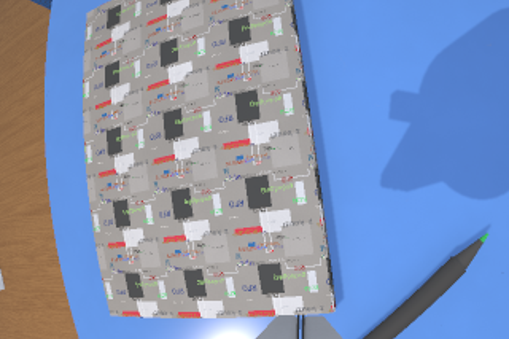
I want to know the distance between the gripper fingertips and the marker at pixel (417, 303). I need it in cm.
8.7
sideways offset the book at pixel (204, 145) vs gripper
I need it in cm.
5.9 left
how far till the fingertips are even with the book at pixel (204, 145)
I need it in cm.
9.0
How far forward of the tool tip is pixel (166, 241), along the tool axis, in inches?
3.3
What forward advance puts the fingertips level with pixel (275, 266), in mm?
71
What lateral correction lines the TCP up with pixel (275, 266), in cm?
1.5 left
